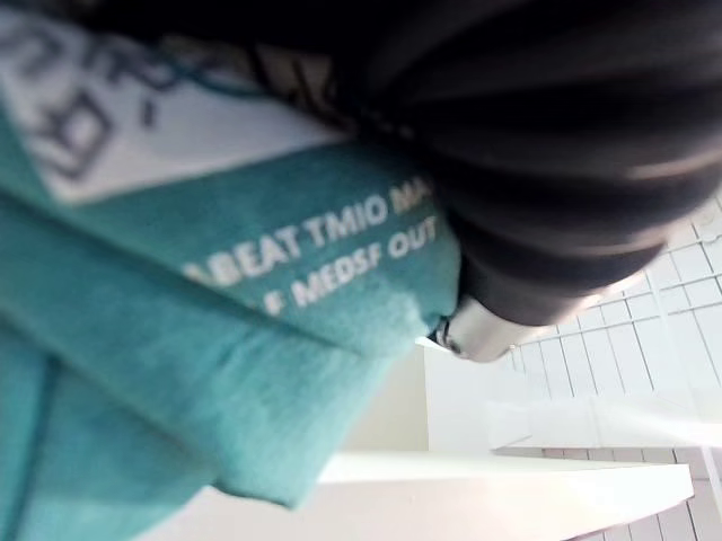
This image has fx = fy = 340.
Please determine how far apart the surface at [243, 309] and the teal cloth near [170, 339] are. About 11 millimeters
Depth to the teal cloth near [170, 339], please. About 49 millimeters
How far is the surface at [243, 309] from where the picture was taken? About 54 millimeters
